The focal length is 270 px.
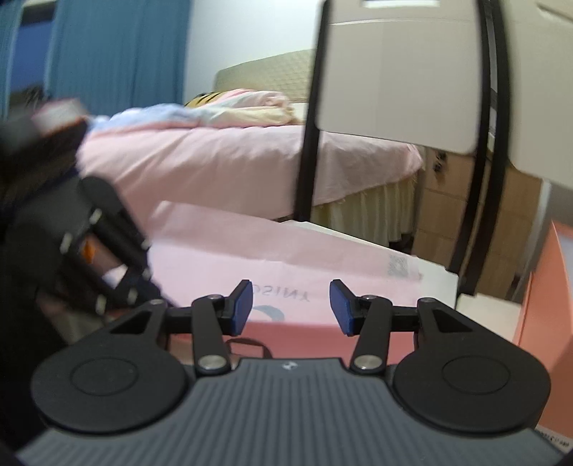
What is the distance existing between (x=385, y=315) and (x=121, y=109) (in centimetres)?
329.6

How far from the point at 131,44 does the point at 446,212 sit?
133.47 inches

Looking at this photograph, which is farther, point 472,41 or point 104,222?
point 472,41

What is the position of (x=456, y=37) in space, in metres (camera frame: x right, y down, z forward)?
(0.276, -0.308, 0.297)

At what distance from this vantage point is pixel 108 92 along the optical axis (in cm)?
219.0

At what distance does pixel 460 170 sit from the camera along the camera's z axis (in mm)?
723

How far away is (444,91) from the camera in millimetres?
338

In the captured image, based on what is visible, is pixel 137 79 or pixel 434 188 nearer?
pixel 434 188

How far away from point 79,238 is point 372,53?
507 mm

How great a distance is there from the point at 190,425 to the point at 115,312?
0.470 ft

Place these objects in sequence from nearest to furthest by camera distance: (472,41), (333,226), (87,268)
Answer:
(87,268)
(472,41)
(333,226)

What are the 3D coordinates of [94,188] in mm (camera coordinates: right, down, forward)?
(-156, -27, 170)

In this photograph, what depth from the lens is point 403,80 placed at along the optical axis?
0.380 meters

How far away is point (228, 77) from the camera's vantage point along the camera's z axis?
198.6 cm

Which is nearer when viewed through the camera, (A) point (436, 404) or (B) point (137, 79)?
(A) point (436, 404)

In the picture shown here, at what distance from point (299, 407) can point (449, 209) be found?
0.915 m

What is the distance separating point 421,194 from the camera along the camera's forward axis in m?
1.113

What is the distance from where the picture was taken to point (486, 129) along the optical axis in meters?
0.303

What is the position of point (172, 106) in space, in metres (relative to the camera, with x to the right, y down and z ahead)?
(-0.262, -0.258, 0.514)

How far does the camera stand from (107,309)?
13.4 centimetres

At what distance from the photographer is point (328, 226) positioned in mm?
673

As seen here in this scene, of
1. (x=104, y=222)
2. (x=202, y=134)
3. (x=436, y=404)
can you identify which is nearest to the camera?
(x=436, y=404)

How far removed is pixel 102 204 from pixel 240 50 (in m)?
2.392
